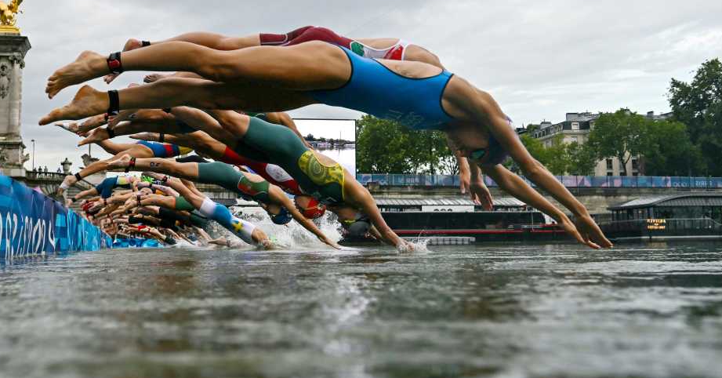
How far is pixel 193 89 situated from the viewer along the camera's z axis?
516cm

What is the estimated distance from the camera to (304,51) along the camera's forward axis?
4.56m

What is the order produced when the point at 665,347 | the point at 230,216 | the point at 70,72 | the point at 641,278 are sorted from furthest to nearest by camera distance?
the point at 230,216 > the point at 70,72 > the point at 641,278 > the point at 665,347

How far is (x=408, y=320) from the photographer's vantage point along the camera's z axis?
61.2 inches

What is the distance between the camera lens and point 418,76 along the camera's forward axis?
5251 millimetres

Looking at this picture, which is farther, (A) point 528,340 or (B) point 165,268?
(B) point 165,268

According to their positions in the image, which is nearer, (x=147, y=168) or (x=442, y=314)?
(x=442, y=314)

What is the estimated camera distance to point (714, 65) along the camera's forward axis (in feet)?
230

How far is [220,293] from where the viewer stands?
7.85 ft

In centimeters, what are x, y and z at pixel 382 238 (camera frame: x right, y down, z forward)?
(34, 77, 1053)

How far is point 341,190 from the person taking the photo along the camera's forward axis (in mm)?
9286

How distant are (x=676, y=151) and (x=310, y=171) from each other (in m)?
71.5

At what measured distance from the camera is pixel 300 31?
6.39 m

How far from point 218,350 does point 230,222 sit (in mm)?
14518

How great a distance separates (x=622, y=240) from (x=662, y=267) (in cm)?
3936

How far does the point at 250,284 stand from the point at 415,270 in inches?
45.4

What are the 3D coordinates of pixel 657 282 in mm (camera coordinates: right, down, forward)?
(1148, 363, 2608)

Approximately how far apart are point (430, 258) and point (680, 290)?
401 cm

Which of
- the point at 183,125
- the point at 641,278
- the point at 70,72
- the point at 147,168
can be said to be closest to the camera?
the point at 641,278

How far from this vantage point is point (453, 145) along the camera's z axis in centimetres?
665

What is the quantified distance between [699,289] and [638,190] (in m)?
68.5

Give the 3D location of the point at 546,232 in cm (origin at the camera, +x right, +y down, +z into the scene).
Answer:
(1276, 300, 4623)

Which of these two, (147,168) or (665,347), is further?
(147,168)
